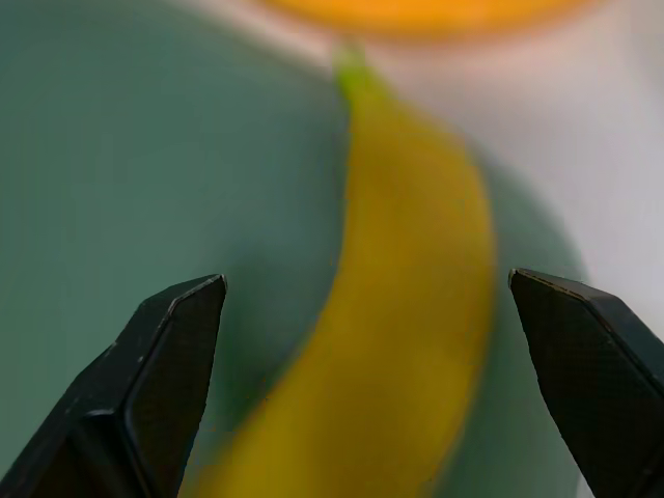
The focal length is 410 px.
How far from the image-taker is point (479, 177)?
0.393 ft

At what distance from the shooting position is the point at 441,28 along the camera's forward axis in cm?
14.5

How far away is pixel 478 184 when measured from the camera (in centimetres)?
11.8

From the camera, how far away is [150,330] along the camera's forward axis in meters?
0.07

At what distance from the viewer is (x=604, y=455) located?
6.7 centimetres

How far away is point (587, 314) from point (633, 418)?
0.056 ft

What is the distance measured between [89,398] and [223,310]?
4.5 centimetres

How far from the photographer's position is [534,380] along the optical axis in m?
0.09

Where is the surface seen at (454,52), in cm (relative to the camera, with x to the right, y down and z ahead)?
(4.6, -7.0, 14.4)

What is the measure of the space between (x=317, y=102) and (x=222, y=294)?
74 mm

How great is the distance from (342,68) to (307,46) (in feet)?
0.06

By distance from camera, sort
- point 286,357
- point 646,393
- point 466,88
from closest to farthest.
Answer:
point 646,393
point 286,357
point 466,88

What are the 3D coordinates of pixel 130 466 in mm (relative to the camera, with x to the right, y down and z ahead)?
(-28, 31, 57)

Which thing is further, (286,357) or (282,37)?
(282,37)

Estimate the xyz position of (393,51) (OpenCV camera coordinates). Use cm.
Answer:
(2.4, -7.0, 14.4)

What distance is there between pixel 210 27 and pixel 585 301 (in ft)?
0.49

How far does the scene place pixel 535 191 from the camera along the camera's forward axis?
4.80 inches

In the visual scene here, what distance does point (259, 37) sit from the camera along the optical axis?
148 millimetres

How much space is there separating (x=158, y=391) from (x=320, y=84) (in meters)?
0.11

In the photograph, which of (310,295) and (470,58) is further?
(470,58)

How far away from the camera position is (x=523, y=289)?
0.09 m

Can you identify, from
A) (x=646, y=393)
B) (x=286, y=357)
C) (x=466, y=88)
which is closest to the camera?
(x=646, y=393)

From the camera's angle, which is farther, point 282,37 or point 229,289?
point 282,37
